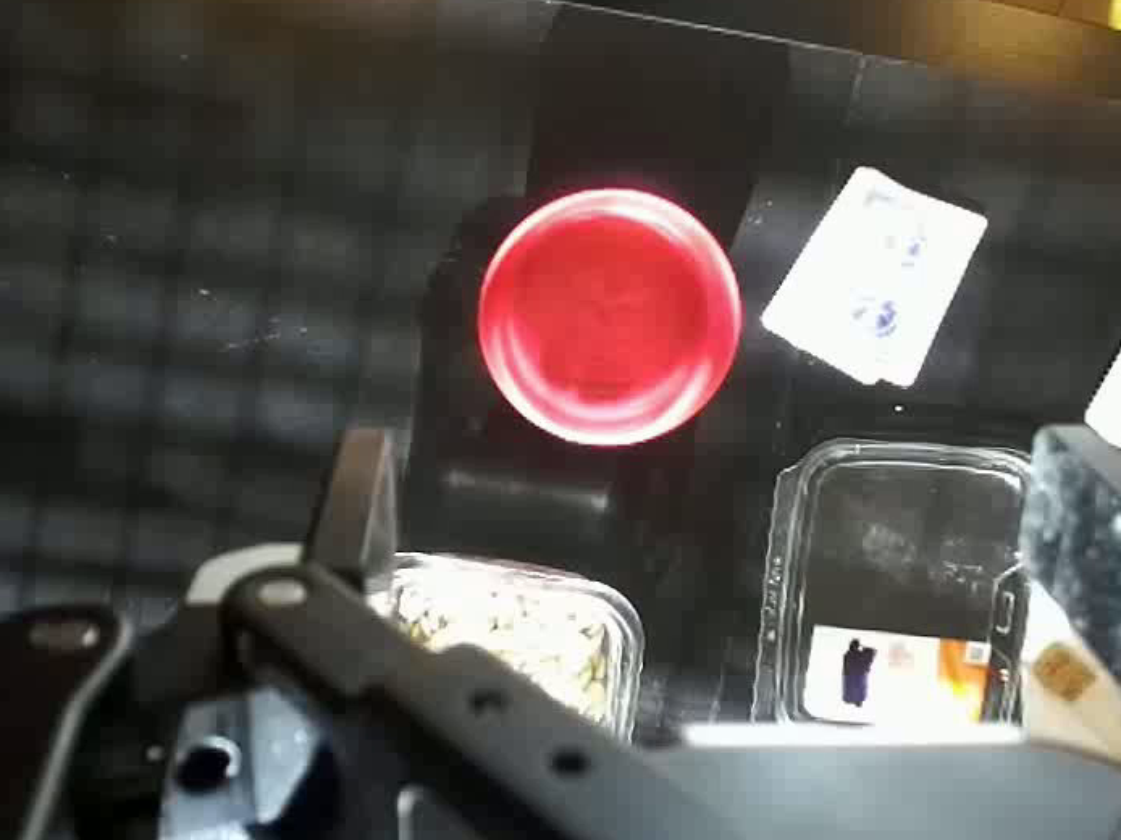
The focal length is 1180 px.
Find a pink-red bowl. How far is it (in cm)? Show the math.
Location: (608, 319)
Opposite edges: (477, 317), (742, 317)
Span in the image = 742 − 477 = 265 px
True span ≈ 12.8 cm
Distance from the camera = focal length × true span / span in the image = 1180 × 12.8 / 265 = 57.0 cm
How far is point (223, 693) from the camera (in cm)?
11.1
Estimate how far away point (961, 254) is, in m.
0.57
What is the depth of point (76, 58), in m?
0.60
